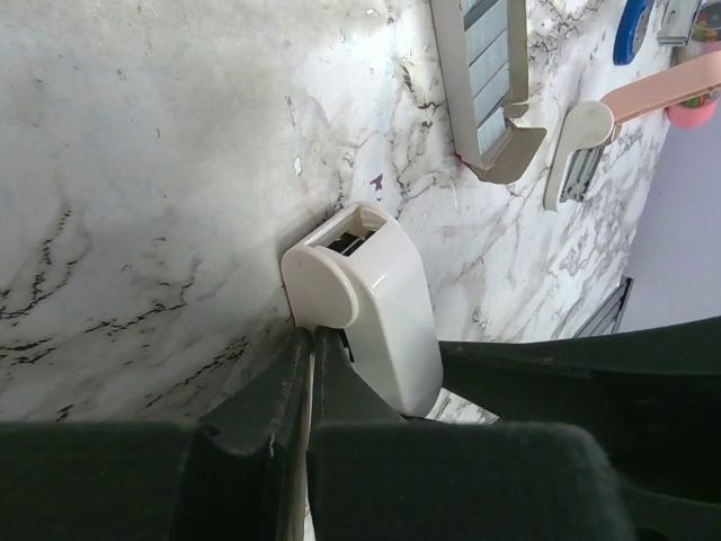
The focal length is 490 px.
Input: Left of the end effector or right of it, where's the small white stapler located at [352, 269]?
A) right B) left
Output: A)
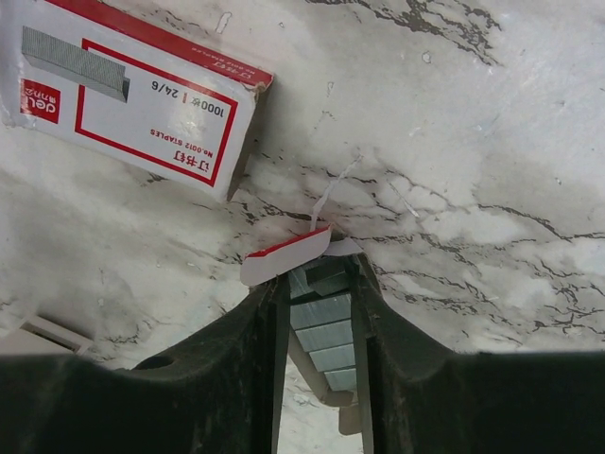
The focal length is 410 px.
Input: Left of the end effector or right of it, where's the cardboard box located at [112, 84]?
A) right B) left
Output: B)
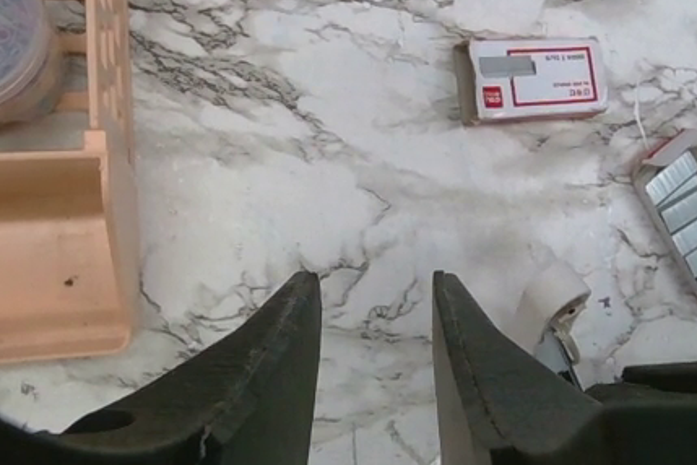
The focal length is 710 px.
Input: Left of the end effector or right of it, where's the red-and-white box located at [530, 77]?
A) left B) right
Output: B)
